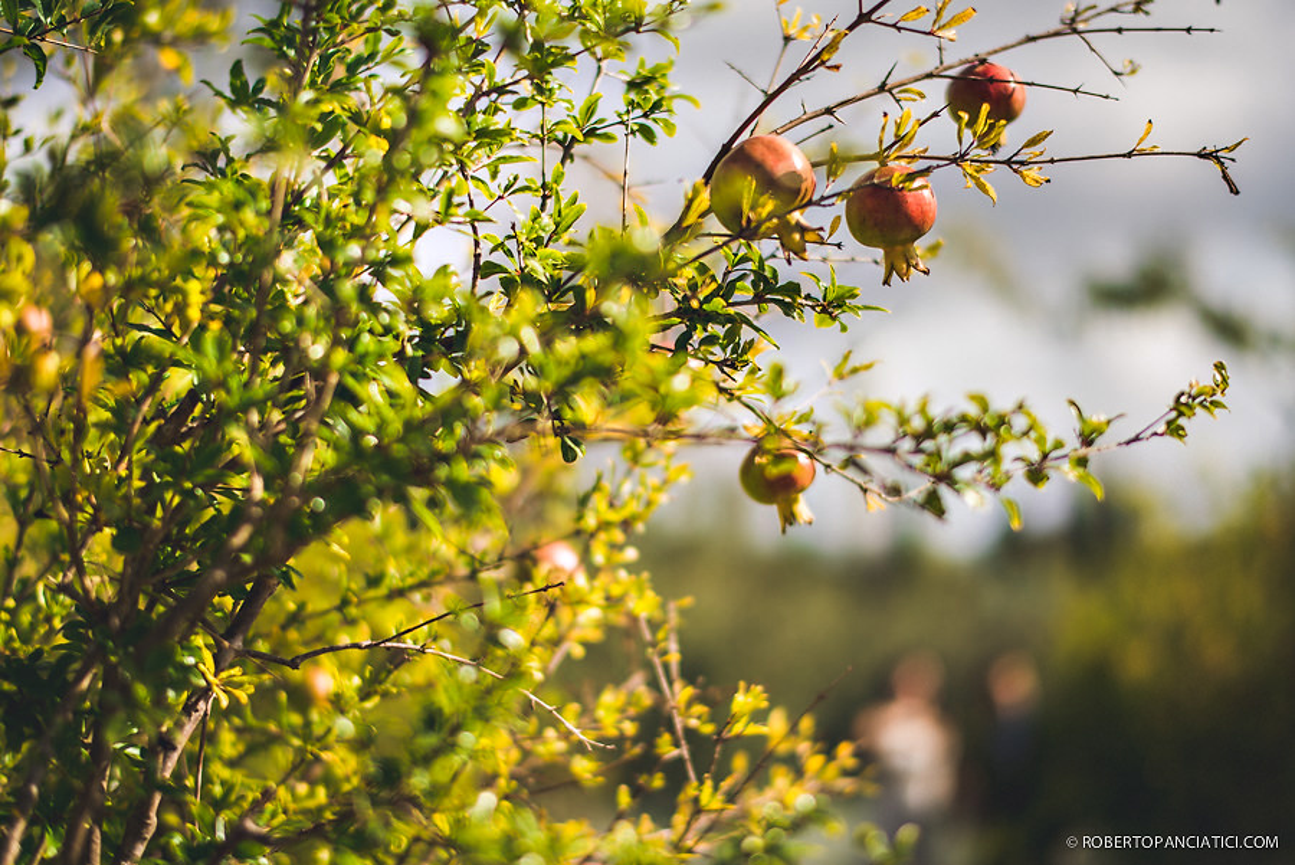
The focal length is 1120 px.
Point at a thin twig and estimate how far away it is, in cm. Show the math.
Position in the image: (669, 700)
Edge pixels: (641, 615), (695, 783)
Size in pixels = √((695 - 641)² + (783 - 615)²) = 176 px
Actual size ≈ 14.6 cm
Depth = focal length · actual size / size in pixels = 1120 · 14.6 / 176 = 92.9 cm
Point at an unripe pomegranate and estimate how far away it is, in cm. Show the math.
Position in the image: (892, 216)
Edge pixels: (881, 166), (905, 281)
Size in pixels = √((905 - 881)² + (281 - 166)²) = 117 px
Actual size ≈ 8.2 cm
Depth = focal length · actual size / size in pixels = 1120 · 8.2 / 117 = 78.5 cm
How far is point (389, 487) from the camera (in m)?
0.606
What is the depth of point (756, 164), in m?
0.748
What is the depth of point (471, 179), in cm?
80.2
